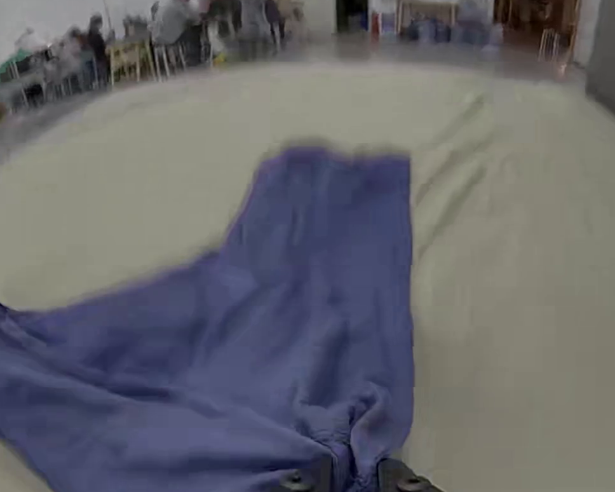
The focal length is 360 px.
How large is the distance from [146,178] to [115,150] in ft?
0.785

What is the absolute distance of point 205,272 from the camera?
33.7cm

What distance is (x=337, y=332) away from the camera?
0.255 m

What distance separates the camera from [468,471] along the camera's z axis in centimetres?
17.4

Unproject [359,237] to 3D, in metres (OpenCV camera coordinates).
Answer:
(0.051, -0.009, 0.351)

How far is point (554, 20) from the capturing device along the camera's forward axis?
5205 millimetres

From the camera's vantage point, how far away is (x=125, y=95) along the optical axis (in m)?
1.249

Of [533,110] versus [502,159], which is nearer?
[502,159]

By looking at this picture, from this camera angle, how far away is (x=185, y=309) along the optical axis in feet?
0.930

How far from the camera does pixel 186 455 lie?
14.9 centimetres

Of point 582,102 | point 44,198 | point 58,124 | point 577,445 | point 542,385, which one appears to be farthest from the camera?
point 58,124

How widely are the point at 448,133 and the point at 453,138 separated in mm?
19

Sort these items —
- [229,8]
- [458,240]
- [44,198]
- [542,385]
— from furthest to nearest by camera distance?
[229,8] > [44,198] > [458,240] > [542,385]

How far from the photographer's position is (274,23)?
4346 millimetres

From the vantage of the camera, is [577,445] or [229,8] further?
[229,8]

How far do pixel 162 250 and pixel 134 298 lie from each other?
0.082 m

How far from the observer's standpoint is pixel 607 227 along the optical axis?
13.65 inches

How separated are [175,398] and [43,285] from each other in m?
0.289

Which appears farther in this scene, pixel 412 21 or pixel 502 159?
pixel 412 21

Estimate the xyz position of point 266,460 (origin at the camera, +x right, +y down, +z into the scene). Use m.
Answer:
(-0.021, 0.094, 0.141)

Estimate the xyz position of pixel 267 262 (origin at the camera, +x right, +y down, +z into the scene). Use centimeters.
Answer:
(-3.7, 1.5, 33.3)

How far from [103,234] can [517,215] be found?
52.4cm
